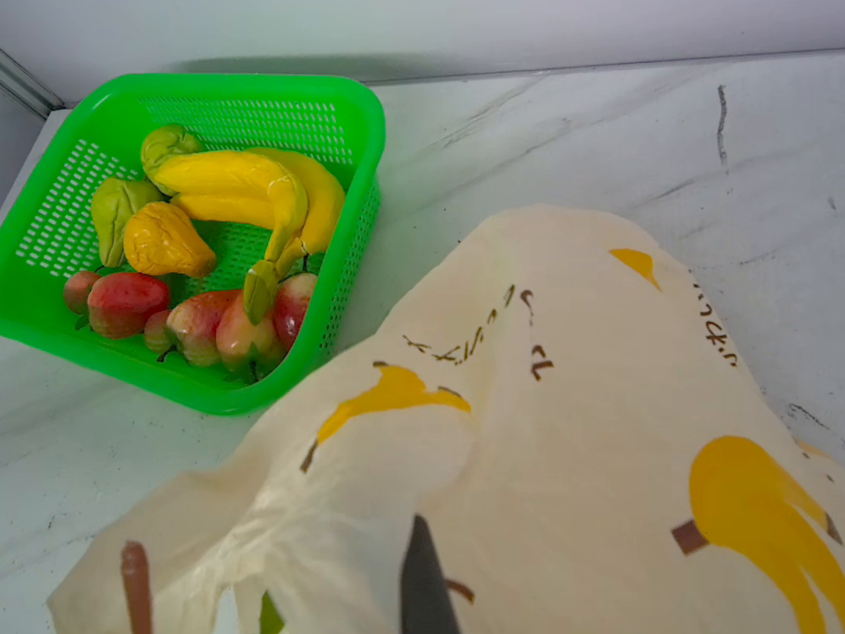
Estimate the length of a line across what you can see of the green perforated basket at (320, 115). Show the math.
Real size ≈ 26.3 cm
Opposite edges: (131, 383), (234, 75)
Apparent size = sqrt((234 - 131)^2 + (383 - 75)^2) = 325 px
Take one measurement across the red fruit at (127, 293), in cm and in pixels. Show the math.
Real size ≈ 5.5 cm
Opposite edges: (125, 272), (131, 334)
Apparent size = sqrt((131 - 125)^2 + (334 - 272)^2) = 62 px
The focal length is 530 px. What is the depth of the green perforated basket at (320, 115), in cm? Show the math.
Depth = focal length * real size / apparent size = 530 * 26.3 / 325 = 42.9 cm
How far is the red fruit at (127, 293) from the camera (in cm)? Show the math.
Depth = focal length * real size / apparent size = 530 * 5.5 / 62 = 47.0 cm
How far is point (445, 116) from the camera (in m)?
0.51
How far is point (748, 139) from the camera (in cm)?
40.2
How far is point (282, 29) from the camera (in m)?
0.55
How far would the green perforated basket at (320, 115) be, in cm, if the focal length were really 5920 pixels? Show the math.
Depth = focal length * real size / apparent size = 5920 * 26.3 / 325 = 479.1 cm
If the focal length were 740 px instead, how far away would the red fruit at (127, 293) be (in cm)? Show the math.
Depth = focal length * real size / apparent size = 740 * 5.5 / 62 = 65.6 cm
